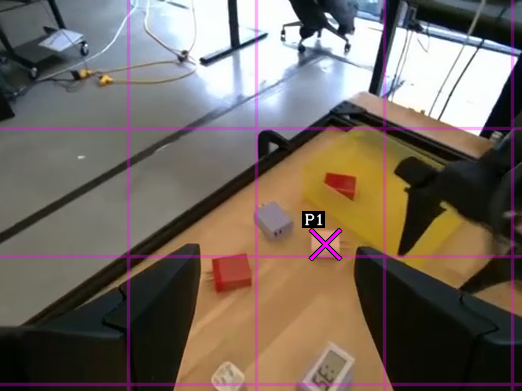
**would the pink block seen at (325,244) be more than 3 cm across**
Yes

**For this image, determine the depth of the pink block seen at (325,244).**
55.3 cm

